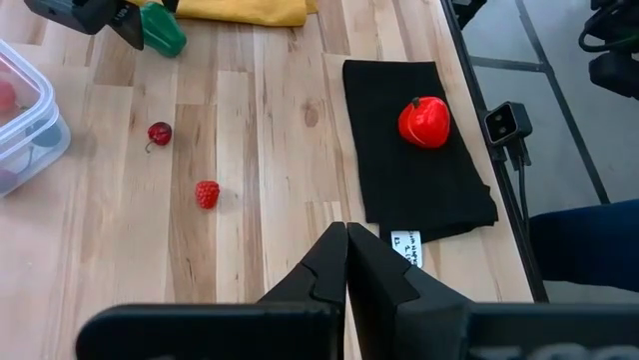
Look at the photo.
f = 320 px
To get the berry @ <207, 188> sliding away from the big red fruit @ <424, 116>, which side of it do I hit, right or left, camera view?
right
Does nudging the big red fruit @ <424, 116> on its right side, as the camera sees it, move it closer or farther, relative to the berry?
closer
